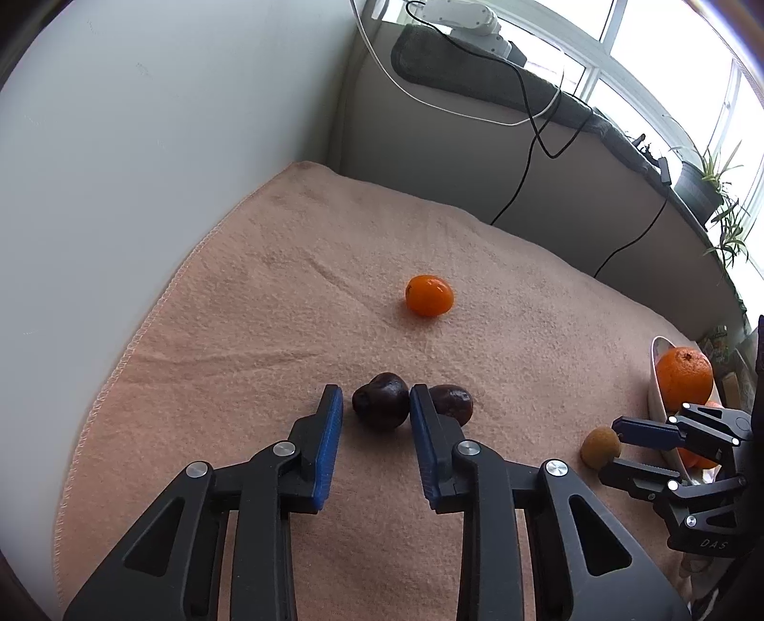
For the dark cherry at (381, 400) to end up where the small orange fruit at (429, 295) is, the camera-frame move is 1.1 inches right, 1.8 inches up and 1.9 inches forward.
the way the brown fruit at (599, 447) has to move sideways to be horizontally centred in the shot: left.
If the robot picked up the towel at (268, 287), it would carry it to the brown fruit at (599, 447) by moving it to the right in the frame.
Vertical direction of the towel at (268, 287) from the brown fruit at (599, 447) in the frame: up
